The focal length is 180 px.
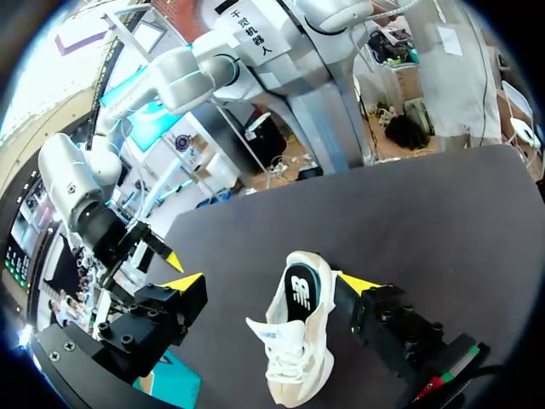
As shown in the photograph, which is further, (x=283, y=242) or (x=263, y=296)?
(x=283, y=242)

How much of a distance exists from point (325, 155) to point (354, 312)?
81.4 cm

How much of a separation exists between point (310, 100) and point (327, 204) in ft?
1.38

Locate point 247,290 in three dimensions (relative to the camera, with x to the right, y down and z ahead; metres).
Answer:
(-0.058, 0.203, 0.416)

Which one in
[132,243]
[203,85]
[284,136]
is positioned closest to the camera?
[132,243]

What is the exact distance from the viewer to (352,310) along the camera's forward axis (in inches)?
3.05

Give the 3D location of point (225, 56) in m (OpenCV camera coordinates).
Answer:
(-0.152, -0.507, 0.426)

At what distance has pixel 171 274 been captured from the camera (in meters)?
0.64

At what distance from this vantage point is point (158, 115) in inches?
42.57

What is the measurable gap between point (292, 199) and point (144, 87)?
0.54 m

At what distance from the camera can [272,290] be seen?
1.246 ft

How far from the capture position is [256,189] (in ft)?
7.17

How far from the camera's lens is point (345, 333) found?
0.24 m

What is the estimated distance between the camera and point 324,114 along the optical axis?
0.62 m

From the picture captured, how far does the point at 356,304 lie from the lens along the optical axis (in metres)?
0.07

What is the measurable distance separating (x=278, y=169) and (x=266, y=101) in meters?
1.51

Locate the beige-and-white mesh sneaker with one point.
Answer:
(294, 341)

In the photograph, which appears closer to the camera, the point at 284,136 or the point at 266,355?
the point at 266,355
